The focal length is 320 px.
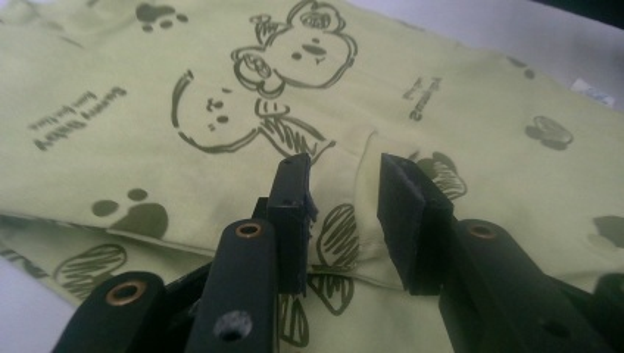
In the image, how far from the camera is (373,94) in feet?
0.604

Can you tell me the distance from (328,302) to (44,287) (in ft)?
0.334

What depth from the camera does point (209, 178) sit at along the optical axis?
0.464ft

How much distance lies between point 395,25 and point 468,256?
20.6cm

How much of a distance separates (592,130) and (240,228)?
21.7 centimetres

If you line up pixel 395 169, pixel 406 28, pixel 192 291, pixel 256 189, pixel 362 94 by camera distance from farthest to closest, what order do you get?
pixel 406 28 → pixel 362 94 → pixel 256 189 → pixel 395 169 → pixel 192 291

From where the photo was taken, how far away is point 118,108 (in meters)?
0.161

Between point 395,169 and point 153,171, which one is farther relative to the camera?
point 153,171

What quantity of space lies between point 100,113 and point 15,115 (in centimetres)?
3.6

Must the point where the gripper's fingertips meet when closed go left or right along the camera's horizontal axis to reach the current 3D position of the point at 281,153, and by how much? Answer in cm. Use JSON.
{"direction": "left", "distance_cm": 2.4}

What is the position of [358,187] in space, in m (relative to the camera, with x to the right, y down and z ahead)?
(0.021, 0.005, 0.147)

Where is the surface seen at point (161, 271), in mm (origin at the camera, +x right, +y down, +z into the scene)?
(-52, 32, 109)

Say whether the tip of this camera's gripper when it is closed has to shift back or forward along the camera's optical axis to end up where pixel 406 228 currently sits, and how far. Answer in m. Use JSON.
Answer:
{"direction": "back", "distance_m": 0.026}

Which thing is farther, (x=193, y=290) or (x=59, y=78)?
(x=59, y=78)

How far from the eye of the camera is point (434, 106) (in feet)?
0.605

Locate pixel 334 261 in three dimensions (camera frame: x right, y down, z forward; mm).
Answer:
(9, 33, 125)

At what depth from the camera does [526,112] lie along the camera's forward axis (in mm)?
190

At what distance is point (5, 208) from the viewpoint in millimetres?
123

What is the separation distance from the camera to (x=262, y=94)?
174mm

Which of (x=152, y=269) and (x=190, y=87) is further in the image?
(x=190, y=87)

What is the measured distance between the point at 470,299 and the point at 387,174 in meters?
0.046

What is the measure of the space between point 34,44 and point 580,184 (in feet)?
0.988

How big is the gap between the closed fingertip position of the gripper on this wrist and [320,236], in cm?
3.0

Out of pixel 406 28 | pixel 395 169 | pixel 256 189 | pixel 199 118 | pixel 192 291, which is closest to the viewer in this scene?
pixel 192 291

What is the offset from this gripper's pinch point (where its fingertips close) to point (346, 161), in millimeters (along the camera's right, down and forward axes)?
(7, -10, 43)

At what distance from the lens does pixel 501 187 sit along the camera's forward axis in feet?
0.517

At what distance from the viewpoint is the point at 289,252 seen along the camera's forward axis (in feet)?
0.264
